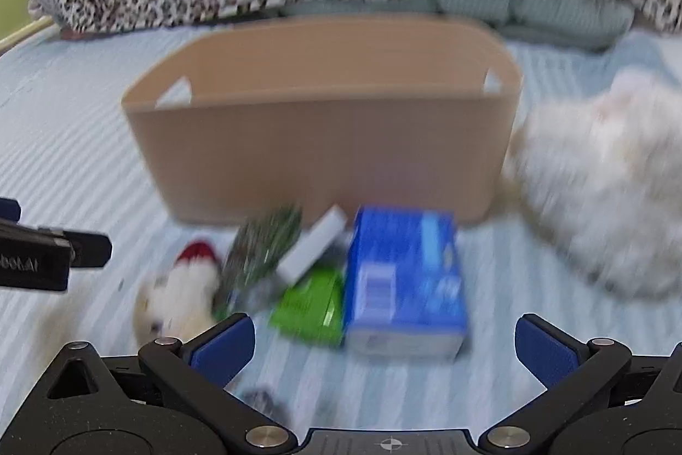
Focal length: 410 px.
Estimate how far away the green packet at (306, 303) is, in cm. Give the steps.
Real size ~ 4.4 cm
Edges: (305, 343), (307, 274)
Size in the image = sqrt((307 - 305)**2 + (343 - 274)**2) = 69 px
Depth = focal length * real size / size in the image = 410 * 4.4 / 69 = 26.1 cm
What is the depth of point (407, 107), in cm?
23.5
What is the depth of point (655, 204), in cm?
22.3
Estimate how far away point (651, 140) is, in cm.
21.2
